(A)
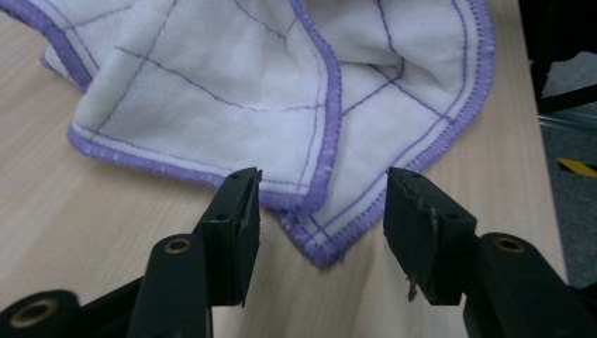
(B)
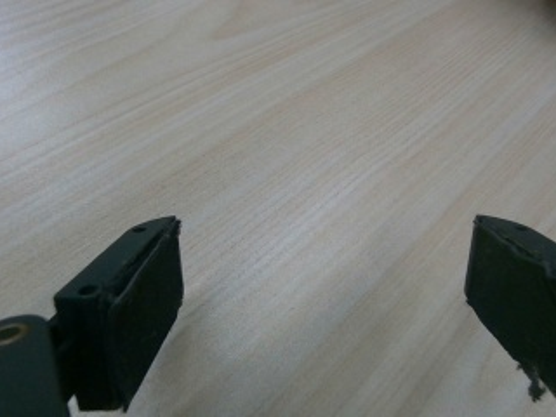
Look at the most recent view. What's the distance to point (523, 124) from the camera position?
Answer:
Approx. 17 cm
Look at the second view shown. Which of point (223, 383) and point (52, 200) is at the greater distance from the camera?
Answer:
Point (52, 200)
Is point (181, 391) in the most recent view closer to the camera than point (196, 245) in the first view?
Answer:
No
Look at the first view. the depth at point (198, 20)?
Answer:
Approx. 13 cm
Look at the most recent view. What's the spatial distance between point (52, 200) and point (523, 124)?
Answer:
Approx. 20 cm
